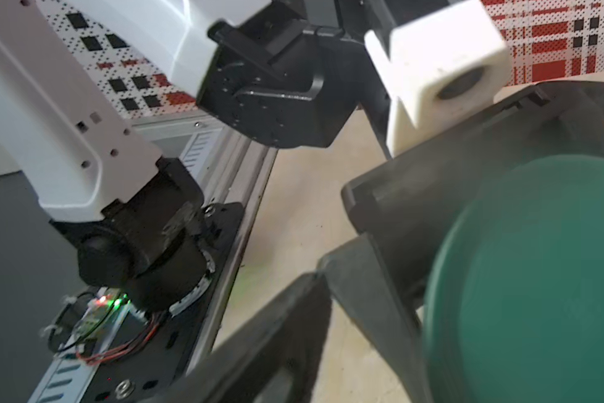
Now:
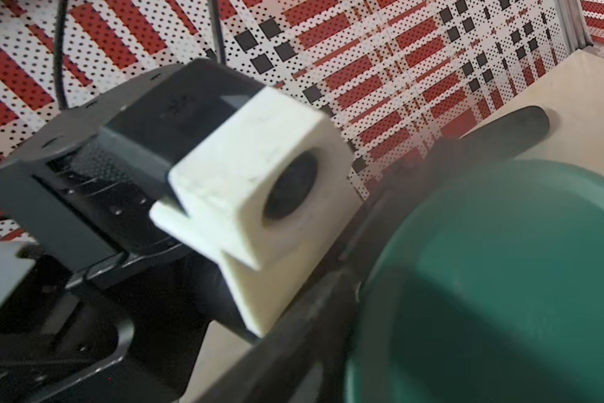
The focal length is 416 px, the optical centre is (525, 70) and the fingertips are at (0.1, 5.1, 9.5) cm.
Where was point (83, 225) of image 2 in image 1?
out of view
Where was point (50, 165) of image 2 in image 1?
out of view
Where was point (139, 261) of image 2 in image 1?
[349, 41]
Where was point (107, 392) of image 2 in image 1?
[290, 114]
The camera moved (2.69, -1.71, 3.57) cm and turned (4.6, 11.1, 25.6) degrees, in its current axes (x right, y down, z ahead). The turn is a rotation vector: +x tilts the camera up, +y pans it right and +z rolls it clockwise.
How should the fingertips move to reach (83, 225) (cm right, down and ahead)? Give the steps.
Same point in image 1: out of view, so can't triangulate
Estimated depth ≈ 15.5 cm
Right of the camera ≈ -16.6 cm
Down from the camera ≈ 5.4 cm
Offset = (right, down, depth) - fingertips = (-16.6, 5.4, 15.5) - (0.1, 5.1, 9.5) = (-16.7, 0.3, 6.0) cm
Between the fingers? no
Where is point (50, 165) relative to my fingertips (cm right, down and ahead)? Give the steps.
Same point in image 1: out of view, so can't triangulate
Estimated depth ≈ 14.3 cm
Right of the camera ≈ -16.4 cm
Down from the camera ≈ 3.1 cm
Offset = (right, down, depth) - fingertips = (-16.4, 3.1, 14.3) - (0.1, 5.1, 9.5) = (-16.5, -2.0, 4.8) cm
Between the fingers? no
